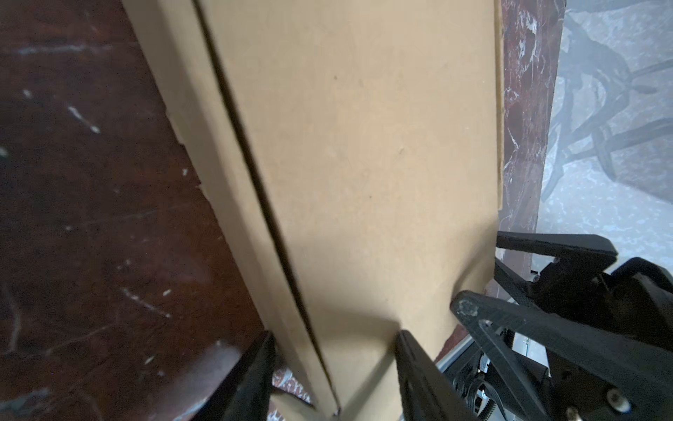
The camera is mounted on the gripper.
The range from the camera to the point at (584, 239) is 153 mm.
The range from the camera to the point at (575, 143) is 461 mm.
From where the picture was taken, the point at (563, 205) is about 477 mm away.
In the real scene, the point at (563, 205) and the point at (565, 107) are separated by 180 mm, point to point.
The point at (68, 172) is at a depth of 69 mm.
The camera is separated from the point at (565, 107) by 469 mm.
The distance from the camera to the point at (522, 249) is 162 mm.
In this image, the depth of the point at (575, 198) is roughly 465 mm.
